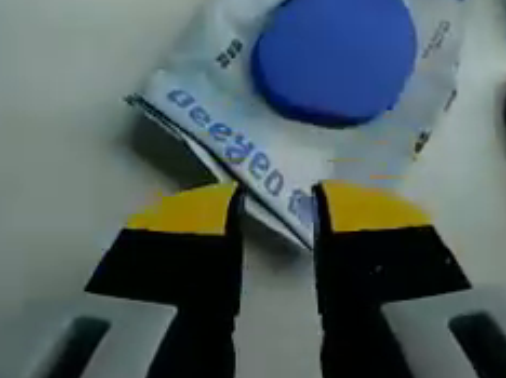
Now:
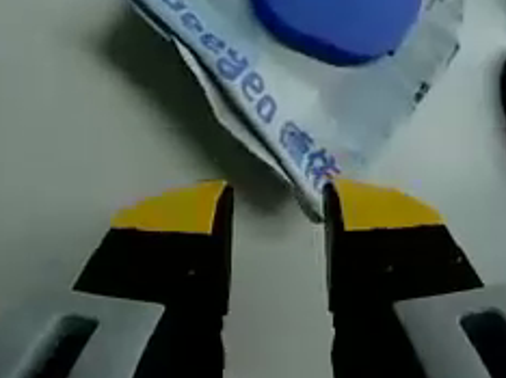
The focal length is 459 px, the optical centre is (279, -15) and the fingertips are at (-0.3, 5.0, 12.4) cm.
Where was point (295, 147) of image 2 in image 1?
[304, 211]
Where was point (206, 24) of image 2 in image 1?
[213, 115]
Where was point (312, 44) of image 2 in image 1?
[313, 114]
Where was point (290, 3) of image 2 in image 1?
[290, 79]
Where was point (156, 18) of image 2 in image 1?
[167, 119]
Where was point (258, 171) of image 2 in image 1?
[271, 234]
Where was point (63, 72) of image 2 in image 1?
[80, 165]
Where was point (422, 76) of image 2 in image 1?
[421, 126]
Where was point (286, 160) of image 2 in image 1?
[295, 225]
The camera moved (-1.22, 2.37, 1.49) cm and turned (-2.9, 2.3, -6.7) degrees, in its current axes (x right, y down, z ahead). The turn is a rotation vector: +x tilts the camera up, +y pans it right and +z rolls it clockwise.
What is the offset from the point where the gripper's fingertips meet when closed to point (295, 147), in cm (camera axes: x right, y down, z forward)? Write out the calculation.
Match in image 1: (304, 211)
Lens distortion: too large to triangulate
Estimated depth ≈ 14.5 cm
Right of the camera ≈ 0.6 cm
Down from the camera ≈ 5.4 cm
Offset = (right, down, depth) − fingertips = (0.6, 5.4, 14.5) − (-0.3, 5.0, 12.4) = (0.9, 0.4, 2.1) cm
Would closing now pinch that exact spot? no
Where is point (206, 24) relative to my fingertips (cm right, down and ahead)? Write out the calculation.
Match in image 1: (213, 115)
Lens distortion: small
Corrected for the turn = (213, 115) rotated by (2.9, -2.3, 6.7) degrees = (182, 82)
Disparity in y = 82 − 24 = 58 px
Pixels from centre = 82 − (-15) = 97 px
Depth = (focal length × move down − pixels from centre × move ahead) ÷ disparity = (459 × 2.37 − 97 × 1.49) ÷ 58 = (1087.83 − 144.53) ÷ 58 = 943.3 ÷ 58 = 16.3 cm
Right of the camera = (x − centre x) × depth ÷ focal length = (206 − 279) × 16.3 ÷ 459 = -2.6 cm
Down from the camera = (y − centre y) × depth ÷ focal length = (24 − (-15)) × 16.3 ÷ 459 = 1.4 cm
Offset = (right, down, depth) − fingertips = (-2.6, 1.4, 16.3) − (-0.3, 5.0, 12.4) = (-2.3, -3.6, 3.9) cm
Would closing now pinch that exact spot? no
